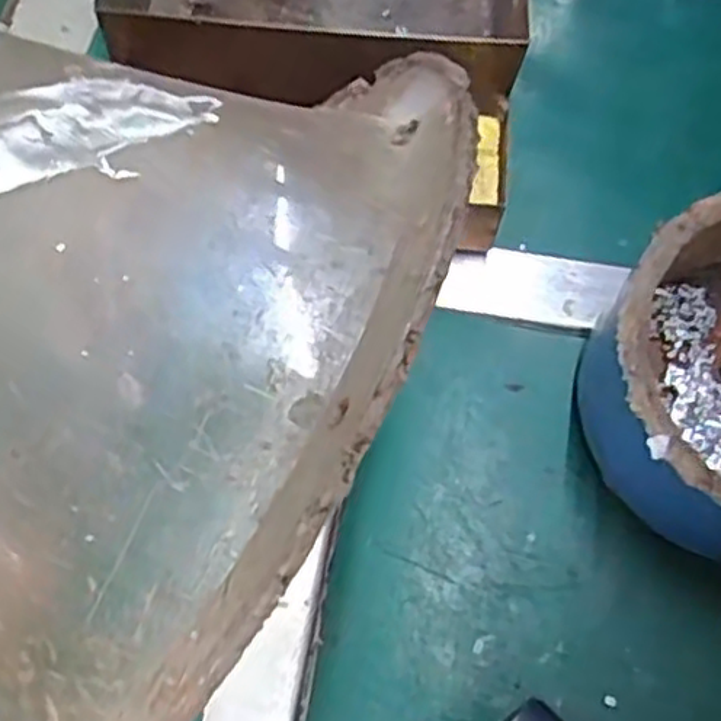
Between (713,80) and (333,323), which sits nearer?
(333,323)

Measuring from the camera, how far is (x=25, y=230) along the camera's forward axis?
0.15m

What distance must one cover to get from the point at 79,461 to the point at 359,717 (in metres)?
0.18

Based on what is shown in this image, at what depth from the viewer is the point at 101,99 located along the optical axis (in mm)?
172

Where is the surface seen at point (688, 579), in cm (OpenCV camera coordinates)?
(11.7, 7.9, 31.1)

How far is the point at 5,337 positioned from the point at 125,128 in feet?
0.16

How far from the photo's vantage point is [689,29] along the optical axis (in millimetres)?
409

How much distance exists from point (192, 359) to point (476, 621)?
0.638 feet

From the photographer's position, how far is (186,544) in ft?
0.48

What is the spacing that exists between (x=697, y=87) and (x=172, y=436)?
0.34m

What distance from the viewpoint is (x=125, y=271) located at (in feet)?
0.50

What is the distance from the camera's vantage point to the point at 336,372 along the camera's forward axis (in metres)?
0.15

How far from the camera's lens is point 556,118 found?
0.39 meters

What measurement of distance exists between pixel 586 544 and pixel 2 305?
23.4 centimetres

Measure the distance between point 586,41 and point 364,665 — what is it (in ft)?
0.95

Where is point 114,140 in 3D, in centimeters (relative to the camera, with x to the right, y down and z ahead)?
(-4.7, -4.2, 16.4)

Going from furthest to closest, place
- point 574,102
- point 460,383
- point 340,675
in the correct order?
point 574,102, point 460,383, point 340,675

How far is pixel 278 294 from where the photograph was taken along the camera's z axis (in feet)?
0.50

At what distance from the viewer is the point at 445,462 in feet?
1.08

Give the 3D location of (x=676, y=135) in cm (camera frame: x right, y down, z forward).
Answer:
(14.3, -10.2, 40.3)

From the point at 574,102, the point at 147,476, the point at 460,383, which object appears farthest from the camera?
the point at 574,102

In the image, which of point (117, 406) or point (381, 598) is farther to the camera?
point (381, 598)

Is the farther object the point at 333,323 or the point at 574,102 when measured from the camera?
the point at 574,102
